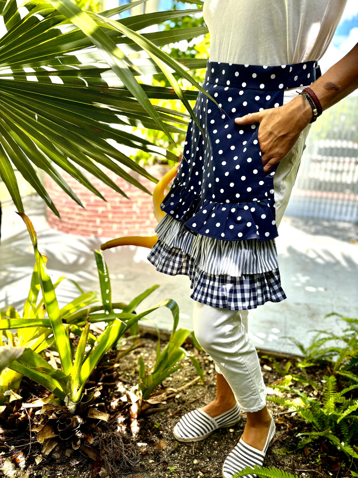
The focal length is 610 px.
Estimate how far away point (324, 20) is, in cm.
123.5
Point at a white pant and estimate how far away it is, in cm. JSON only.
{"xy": [233, 323], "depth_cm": 137.6}
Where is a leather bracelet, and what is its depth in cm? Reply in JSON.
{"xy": [311, 104], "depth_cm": 123.1}
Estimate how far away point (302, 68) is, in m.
1.284
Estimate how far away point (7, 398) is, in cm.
153.8
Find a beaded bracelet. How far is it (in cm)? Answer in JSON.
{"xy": [312, 103], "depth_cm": 123.0}
